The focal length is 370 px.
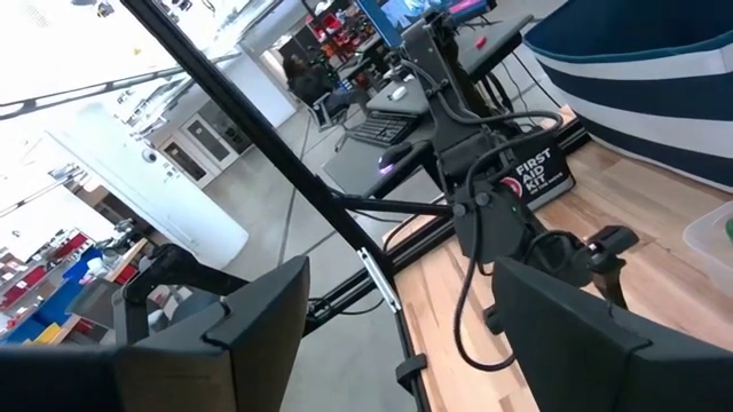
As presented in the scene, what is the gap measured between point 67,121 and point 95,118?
0.867ft

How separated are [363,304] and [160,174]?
4325 millimetres

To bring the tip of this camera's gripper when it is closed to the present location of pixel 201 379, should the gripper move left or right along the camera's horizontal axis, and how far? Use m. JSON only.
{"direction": "left", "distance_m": 0.033}

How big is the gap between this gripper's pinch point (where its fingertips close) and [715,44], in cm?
43.1

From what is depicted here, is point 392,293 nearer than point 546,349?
No

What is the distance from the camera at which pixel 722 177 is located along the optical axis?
0.481 meters

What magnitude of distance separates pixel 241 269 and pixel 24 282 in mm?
2715

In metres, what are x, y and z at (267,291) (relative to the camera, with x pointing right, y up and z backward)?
(-0.021, -0.018, -0.079)

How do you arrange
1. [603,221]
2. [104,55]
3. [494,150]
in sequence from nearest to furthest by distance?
[494,150]
[603,221]
[104,55]

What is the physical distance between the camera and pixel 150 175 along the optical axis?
4.335 m

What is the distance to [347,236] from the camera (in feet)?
2.678

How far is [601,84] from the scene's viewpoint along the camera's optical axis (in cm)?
51.0

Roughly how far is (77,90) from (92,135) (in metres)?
0.471

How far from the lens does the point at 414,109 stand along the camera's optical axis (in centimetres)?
121.9

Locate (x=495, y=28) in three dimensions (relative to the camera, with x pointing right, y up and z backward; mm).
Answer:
(442, 621, -1269)

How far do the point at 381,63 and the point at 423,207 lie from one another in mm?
3210

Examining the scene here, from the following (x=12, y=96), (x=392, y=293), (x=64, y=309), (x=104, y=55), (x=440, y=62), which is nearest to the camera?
(x=440, y=62)

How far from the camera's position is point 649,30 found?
0.646 m

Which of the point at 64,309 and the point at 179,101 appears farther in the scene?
the point at 179,101

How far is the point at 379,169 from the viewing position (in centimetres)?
123.1

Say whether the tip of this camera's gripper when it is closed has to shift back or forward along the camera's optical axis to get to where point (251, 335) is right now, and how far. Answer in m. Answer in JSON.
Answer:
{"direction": "back", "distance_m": 0.044}

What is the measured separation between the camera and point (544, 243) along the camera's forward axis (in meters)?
0.362

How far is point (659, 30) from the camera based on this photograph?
64.3cm

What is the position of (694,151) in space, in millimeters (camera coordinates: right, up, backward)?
(425, 73, -475)

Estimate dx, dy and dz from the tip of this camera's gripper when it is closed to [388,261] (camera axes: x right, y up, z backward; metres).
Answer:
(0.040, -0.108, -0.763)

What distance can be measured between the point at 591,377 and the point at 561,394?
0.037ft

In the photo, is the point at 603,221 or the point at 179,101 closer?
the point at 603,221
